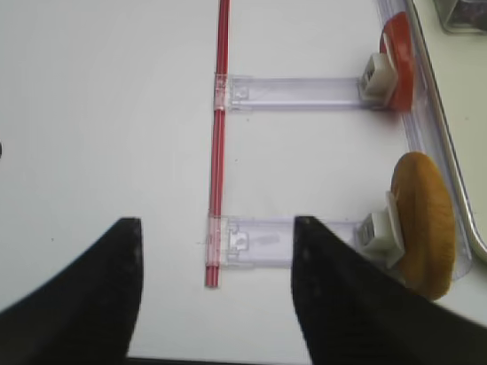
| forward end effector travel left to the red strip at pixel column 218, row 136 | 257 mm |
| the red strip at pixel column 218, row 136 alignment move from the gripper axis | Right 5 mm; down 61 mm |
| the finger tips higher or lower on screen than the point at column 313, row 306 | Higher |
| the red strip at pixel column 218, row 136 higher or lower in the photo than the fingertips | Higher |
